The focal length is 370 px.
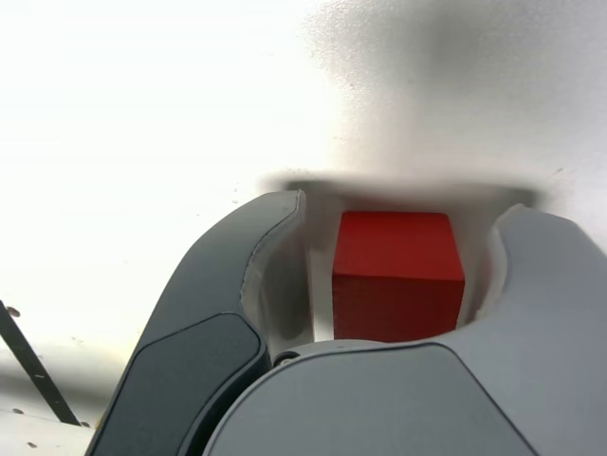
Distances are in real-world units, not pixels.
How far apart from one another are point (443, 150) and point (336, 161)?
3.8 cm

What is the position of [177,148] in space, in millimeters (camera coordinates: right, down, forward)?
(-49, -32, 147)

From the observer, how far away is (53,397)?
29.2cm

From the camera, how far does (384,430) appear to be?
0.050 m

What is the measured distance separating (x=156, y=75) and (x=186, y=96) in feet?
0.041

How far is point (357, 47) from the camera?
115 millimetres

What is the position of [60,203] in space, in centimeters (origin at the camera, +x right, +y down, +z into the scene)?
(-11.4, -1.2, 17.5)

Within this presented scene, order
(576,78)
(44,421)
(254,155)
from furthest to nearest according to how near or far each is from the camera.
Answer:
(44,421), (254,155), (576,78)

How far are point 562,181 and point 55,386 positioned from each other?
13.63 inches

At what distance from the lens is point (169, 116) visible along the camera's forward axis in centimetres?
14.0

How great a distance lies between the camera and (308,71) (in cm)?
12.2

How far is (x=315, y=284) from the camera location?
0.174 m

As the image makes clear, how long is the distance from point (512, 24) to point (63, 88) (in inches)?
6.16

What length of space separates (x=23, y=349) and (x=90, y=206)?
16.0 cm

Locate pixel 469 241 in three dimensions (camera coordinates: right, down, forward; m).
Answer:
(0.067, 0.005, 0.147)

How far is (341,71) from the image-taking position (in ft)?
0.394

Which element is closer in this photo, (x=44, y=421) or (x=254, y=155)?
(x=254, y=155)

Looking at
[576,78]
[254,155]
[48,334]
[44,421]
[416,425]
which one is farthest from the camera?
[44,421]

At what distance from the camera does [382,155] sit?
5.24 inches

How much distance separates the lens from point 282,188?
14.8 centimetres

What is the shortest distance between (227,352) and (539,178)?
0.120 meters

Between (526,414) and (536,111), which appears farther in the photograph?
(536,111)
